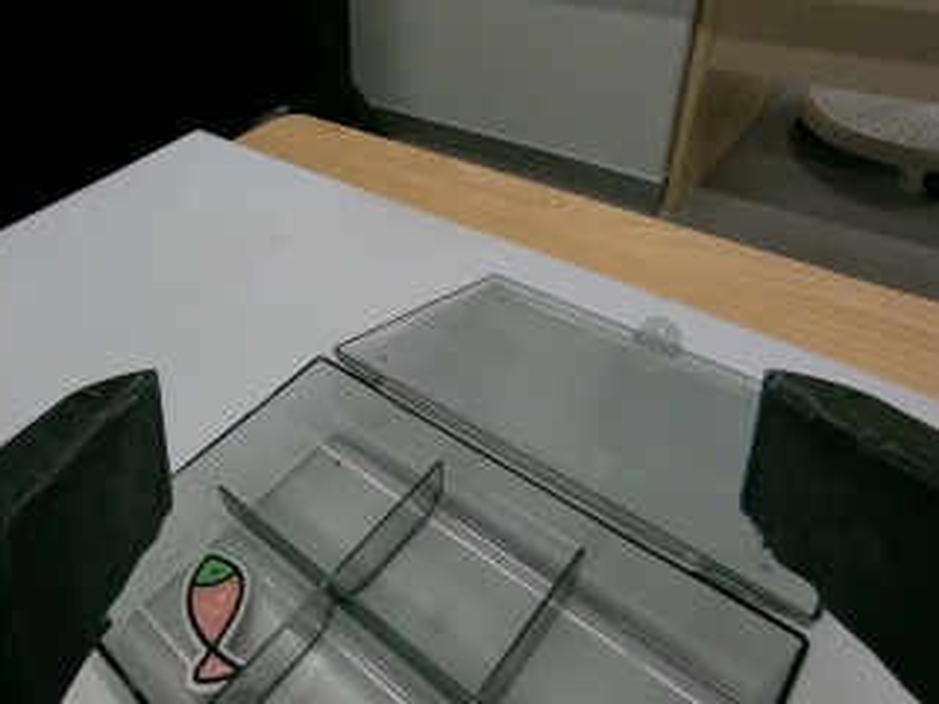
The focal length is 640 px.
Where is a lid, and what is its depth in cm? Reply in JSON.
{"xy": [617, 418], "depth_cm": 27.4}
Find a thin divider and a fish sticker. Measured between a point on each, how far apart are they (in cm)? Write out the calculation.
Thin divider: pixel (544, 617), depth ≈ 19.8 cm
Fish sticker: pixel (215, 596), depth ≈ 22.8 cm
Gap in the image plane ≈ 11.1 cm
Depth gap = 22.8 - 19.8 = 3.0 cm
Total distance = √(gap in the image plane² + depth gap²) = √(11.1² + 3.0²) = 11.5 cm
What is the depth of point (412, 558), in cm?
23.5
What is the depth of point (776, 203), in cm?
140.0
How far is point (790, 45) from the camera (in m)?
1.110
